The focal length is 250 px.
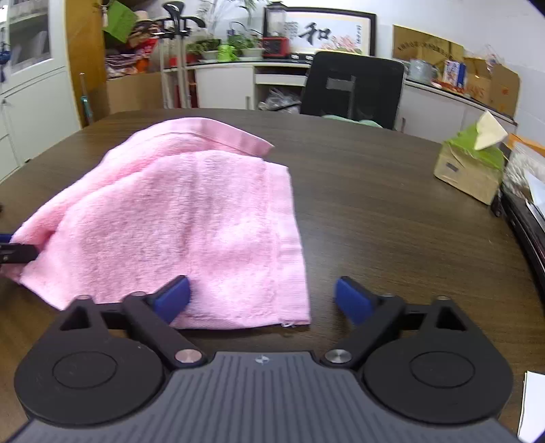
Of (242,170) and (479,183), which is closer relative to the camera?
(242,170)

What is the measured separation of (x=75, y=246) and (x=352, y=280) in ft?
0.57

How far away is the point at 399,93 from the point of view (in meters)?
0.72

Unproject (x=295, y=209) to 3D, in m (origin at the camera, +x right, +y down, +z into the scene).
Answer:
(0.026, -0.012, 0.221)

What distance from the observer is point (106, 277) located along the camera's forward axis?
13.7 centimetres

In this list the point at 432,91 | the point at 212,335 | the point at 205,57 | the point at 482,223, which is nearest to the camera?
the point at 212,335

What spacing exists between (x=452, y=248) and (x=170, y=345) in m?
0.22

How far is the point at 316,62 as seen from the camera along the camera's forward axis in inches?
35.48

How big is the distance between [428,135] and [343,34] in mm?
935

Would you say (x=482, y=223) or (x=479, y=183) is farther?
(x=479, y=183)

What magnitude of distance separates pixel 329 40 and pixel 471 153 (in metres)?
1.72

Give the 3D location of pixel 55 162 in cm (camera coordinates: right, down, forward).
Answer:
(-40.4, -11.8, 35.4)

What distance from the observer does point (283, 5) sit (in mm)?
1229

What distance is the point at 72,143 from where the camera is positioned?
42.5 centimetres

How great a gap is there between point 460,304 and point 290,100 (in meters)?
1.47

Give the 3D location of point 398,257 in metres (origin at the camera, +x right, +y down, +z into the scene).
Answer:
(0.101, 0.026, 0.172)

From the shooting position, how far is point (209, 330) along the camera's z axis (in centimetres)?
13.2

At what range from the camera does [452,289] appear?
0.14 meters

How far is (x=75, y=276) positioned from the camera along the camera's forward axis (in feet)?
0.44

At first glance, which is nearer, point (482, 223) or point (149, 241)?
point (149, 241)

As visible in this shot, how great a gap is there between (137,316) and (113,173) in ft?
0.43

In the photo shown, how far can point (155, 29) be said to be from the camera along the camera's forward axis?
1532mm

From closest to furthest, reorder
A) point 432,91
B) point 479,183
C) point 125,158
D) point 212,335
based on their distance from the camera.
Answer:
1. point 212,335
2. point 125,158
3. point 479,183
4. point 432,91
